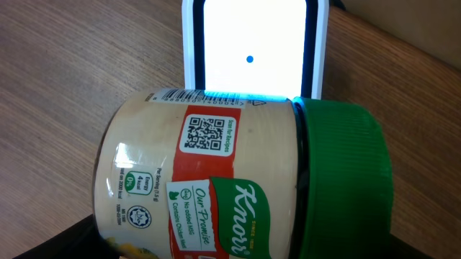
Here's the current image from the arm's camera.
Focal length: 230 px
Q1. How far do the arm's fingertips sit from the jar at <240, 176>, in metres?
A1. 0.039 m.

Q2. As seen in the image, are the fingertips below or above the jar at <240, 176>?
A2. Below.

